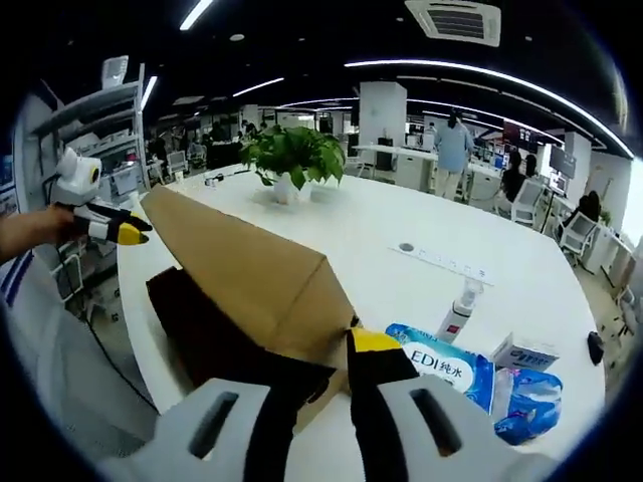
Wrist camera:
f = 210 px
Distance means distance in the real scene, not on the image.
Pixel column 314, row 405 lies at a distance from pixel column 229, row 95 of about 716 centimeters.
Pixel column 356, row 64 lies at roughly 324 centimeters from the camera.
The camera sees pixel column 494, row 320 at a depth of 27 centimeters.
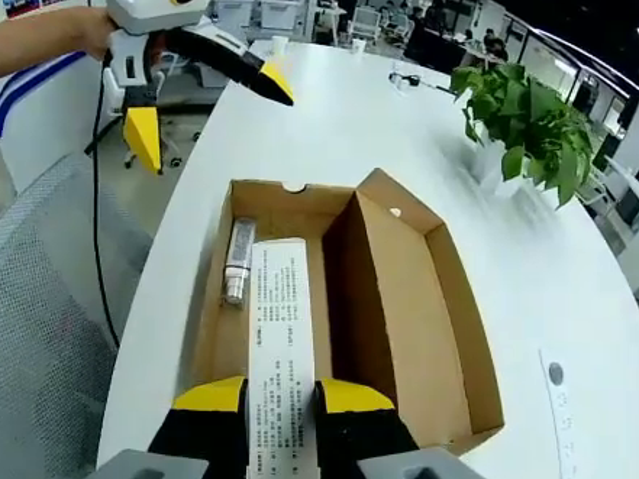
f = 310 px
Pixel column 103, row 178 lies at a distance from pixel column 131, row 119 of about 181 centimeters.
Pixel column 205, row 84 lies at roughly 207 centimeters from the camera.
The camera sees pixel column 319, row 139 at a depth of 62 centimeters.
